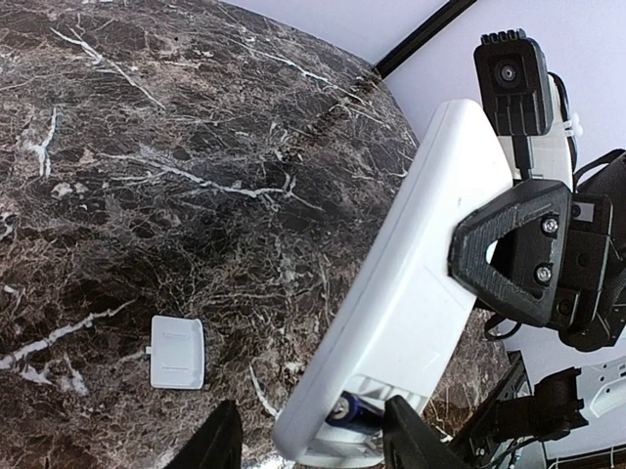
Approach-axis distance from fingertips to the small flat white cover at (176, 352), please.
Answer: 9 centimetres
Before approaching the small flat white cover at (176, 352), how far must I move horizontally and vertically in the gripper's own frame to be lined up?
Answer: 9 centimetres left; 7 centimetres down
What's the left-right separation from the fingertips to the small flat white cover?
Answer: 9 centimetres left
